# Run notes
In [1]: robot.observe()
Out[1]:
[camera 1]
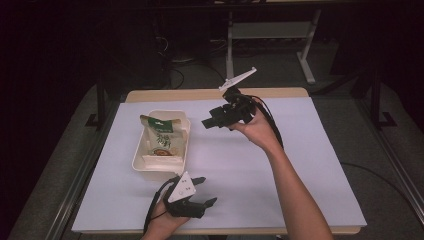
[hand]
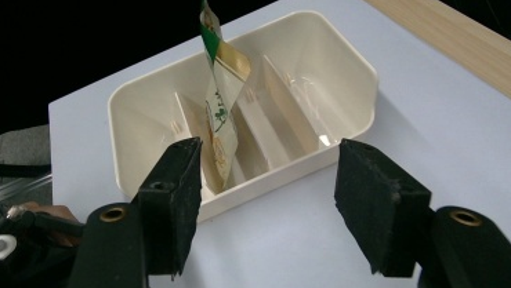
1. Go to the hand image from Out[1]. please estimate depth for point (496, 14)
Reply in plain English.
Point (496, 14) has a depth from the camera of 1148 mm.
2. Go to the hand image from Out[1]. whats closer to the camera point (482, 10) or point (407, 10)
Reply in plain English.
Out of point (482, 10) and point (407, 10), closest to the camera is point (407, 10).
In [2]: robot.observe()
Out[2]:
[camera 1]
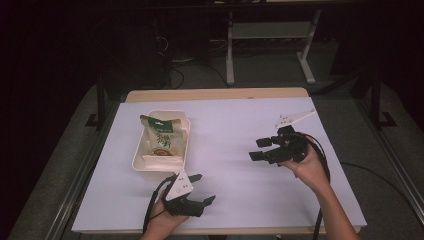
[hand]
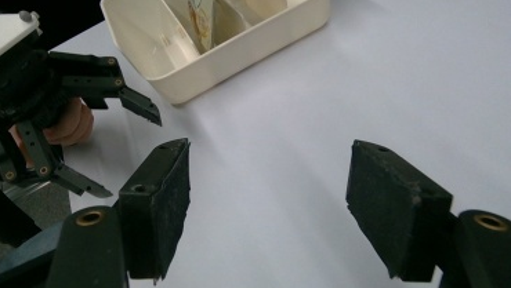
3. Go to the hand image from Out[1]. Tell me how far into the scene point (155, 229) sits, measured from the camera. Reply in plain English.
Point (155, 229) lies at roughly 71 mm from the camera.
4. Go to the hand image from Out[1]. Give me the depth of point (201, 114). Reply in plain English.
The depth of point (201, 114) is 360 mm.
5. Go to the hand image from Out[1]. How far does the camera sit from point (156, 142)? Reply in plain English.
Point (156, 142) is at a depth of 355 mm.
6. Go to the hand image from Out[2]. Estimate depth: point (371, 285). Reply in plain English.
Point (371, 285) has a depth from the camera of 196 mm.
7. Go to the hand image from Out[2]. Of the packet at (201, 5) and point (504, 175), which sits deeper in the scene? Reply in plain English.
Out of the packet at (201, 5) and point (504, 175), the one further from the camera is the packet at (201, 5).
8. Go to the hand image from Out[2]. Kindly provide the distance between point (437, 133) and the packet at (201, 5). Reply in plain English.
Point (437, 133) and the packet at (201, 5) are 244 mm apart.
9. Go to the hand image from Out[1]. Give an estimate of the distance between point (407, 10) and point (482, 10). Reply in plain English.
The distance separating point (407, 10) and point (482, 10) is roughly 1002 mm.
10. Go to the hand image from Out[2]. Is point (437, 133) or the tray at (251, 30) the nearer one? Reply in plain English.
Of the two, point (437, 133) and the tray at (251, 30), the one nearest the camera is point (437, 133).
